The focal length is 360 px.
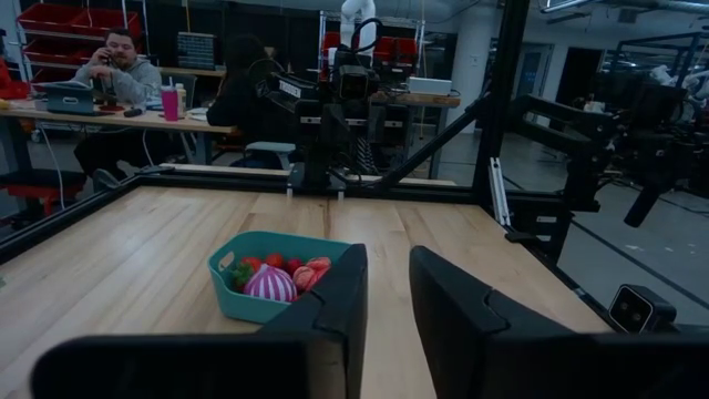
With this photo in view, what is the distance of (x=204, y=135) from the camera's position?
2.379 m

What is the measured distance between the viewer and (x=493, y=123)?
0.736 m

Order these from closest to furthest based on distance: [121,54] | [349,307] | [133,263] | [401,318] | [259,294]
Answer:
[349,307] < [259,294] < [401,318] < [133,263] < [121,54]

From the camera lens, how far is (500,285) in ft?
1.590

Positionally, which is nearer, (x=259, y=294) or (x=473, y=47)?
(x=259, y=294)

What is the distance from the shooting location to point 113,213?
0.604 metres

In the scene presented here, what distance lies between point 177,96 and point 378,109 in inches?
74.79

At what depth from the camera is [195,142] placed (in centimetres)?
240.9

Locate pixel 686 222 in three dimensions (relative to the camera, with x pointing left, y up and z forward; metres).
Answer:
(-2.989, -0.173, 3.221)

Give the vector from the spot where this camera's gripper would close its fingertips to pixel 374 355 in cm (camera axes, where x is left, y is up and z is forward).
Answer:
(-0.7, -12.6, 23.3)

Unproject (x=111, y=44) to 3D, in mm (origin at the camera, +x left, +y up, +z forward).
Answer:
(1567, 1010, 2263)

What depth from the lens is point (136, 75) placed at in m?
2.520

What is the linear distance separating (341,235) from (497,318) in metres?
0.534

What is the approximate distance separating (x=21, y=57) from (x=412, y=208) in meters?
5.244

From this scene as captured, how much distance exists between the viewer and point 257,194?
2.462ft

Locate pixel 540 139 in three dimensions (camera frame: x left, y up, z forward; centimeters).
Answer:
(-38.8, 13.6, 75.7)

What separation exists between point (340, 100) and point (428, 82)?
6.507 feet

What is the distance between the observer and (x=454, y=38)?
14.739 feet

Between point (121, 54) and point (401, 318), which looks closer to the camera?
point (401, 318)

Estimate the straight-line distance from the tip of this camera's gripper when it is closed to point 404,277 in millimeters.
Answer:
387

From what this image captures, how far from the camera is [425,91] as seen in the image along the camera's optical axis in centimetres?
243.2

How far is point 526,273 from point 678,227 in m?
3.557

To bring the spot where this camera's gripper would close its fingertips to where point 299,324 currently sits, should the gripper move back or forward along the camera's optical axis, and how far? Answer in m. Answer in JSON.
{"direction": "back", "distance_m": 0.049}

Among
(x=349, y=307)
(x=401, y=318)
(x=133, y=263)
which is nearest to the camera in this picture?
(x=349, y=307)

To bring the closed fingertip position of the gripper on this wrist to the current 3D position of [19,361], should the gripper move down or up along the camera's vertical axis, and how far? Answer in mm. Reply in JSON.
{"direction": "down", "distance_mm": 113}

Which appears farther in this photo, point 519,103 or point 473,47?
point 473,47

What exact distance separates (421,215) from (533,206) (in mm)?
285
